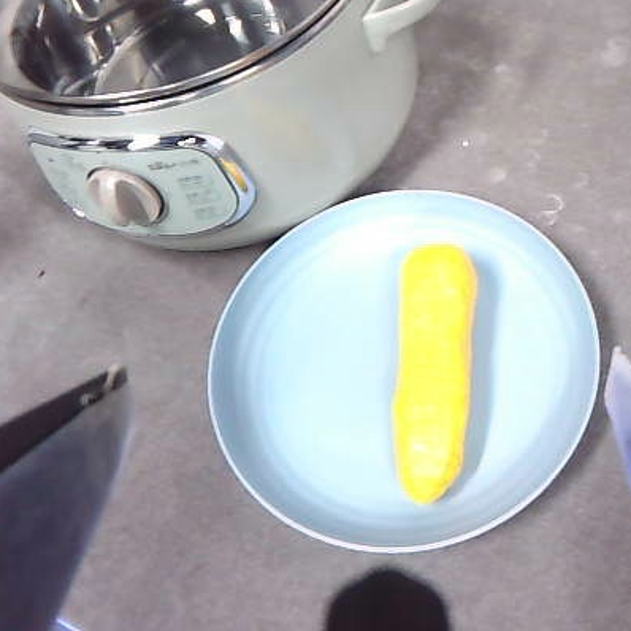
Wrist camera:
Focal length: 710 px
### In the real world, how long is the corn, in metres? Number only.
0.128

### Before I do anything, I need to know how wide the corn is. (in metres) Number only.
0.034

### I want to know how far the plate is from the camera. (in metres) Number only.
0.378

